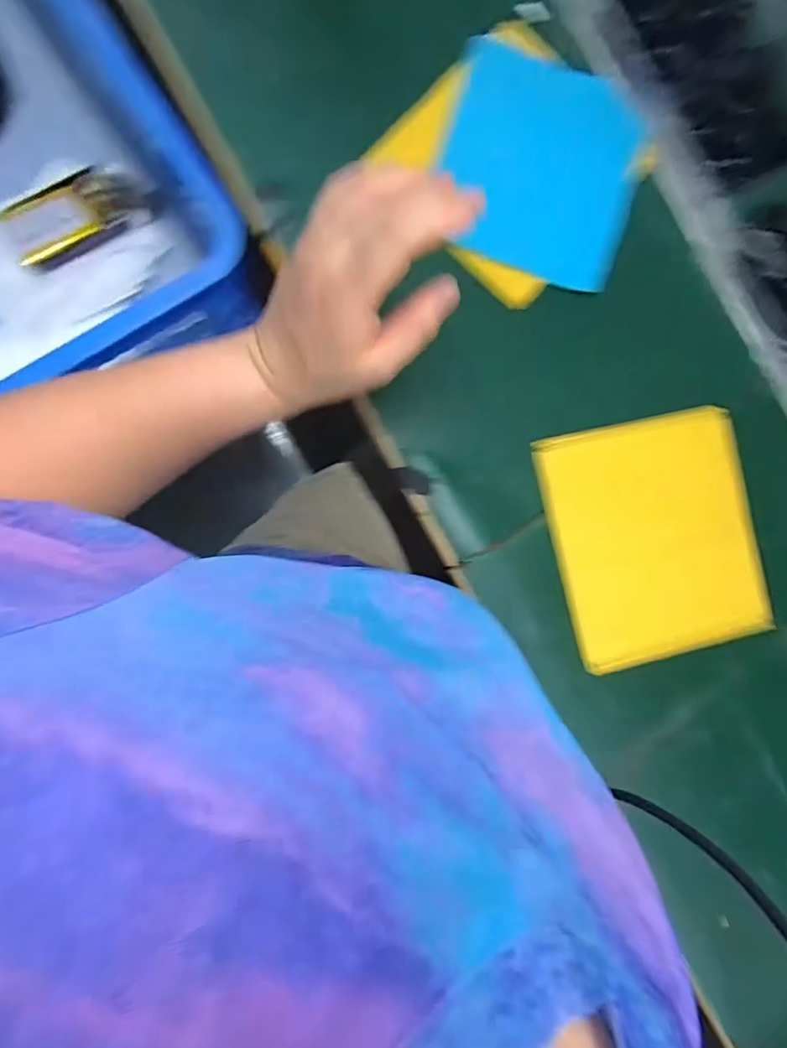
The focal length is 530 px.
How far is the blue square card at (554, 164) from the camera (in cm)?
40.1
